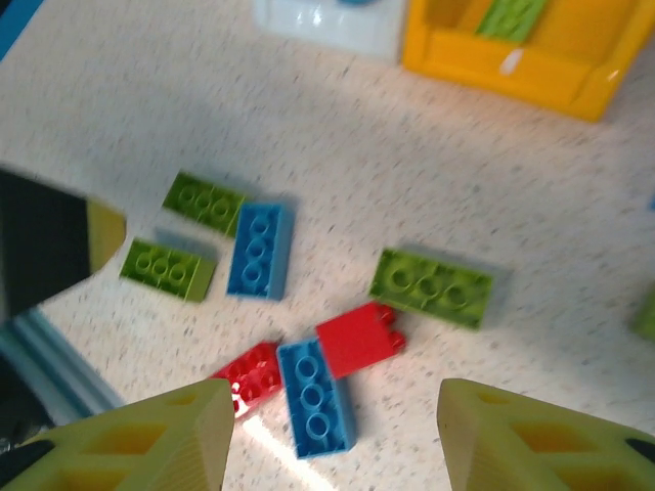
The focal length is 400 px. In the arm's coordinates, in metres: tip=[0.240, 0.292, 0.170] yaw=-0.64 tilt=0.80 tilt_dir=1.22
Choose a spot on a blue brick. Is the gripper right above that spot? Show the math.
Blue brick: at (315, 397)
Going straight down, the gripper lands at: (409, 382)
Gap right in the picture ≈ -0.053 m
Gap up in the picture ≈ -0.007 m
Picture right, in the arm's axes = (cos(yaw), sin(yaw)) = (cos(-0.64), sin(-0.64)) = (0.802, -0.597)
Picture up, in the arm's axes = (-sin(yaw), cos(yaw)) = (0.597, 0.802)
Move = gap right × picture right + gap up × picture up = -0.053 × (0.802, -0.597) + (-0.007) × (0.597, 0.802) = (-0.047, 0.026) m
Goal = tip + move = (0.240, 0.292) + (-0.047, 0.026) = (0.193, 0.318) m
Length of the move = √((-0.047)² + 0.026²) = 0.054 m
Lined up (within 0.02 m)? 0.054 ≥ 0.02, so no
